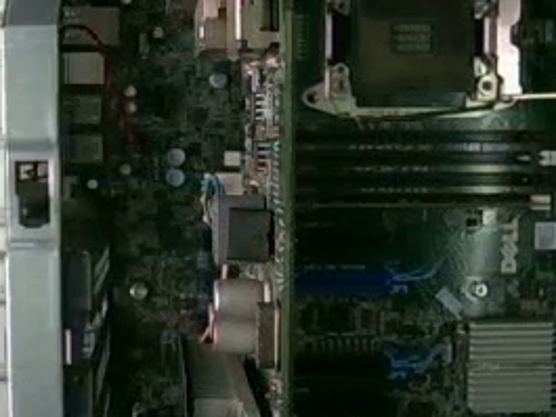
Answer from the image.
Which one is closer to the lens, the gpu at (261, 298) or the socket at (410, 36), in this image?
The gpu

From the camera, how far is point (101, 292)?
33.3 cm

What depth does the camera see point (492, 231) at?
41.3 cm

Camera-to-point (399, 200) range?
40.4 cm

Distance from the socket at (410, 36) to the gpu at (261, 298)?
28.1 cm

